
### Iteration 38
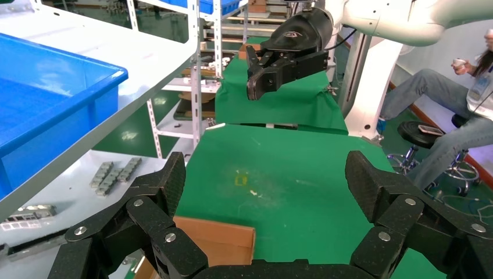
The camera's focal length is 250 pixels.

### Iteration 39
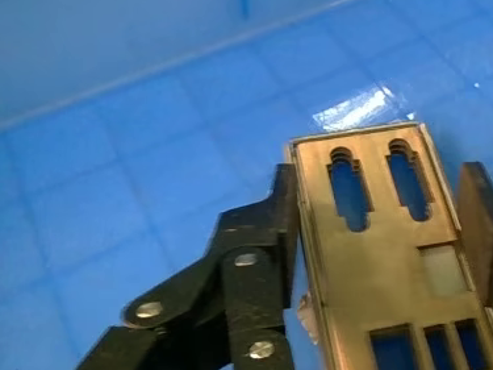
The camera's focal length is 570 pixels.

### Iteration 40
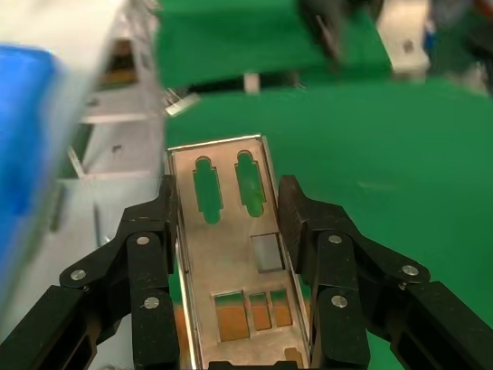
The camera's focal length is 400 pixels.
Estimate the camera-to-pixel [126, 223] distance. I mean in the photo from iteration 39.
0.22 metres

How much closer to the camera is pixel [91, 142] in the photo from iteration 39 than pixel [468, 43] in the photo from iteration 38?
2.04 metres

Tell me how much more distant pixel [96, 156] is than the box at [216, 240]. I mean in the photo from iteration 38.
0.38 metres

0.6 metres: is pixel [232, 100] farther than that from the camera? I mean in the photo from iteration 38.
Yes

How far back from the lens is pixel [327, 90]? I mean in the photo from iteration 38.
1.31 metres

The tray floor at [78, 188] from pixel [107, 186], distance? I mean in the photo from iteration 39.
0.01 metres

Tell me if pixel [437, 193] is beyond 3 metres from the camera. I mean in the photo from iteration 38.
No

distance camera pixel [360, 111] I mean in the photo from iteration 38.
1.99 metres

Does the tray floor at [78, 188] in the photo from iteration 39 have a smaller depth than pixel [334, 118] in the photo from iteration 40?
Yes

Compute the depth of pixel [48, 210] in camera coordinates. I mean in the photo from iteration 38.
0.68 metres

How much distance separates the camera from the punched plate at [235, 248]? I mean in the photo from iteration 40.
0.16 metres

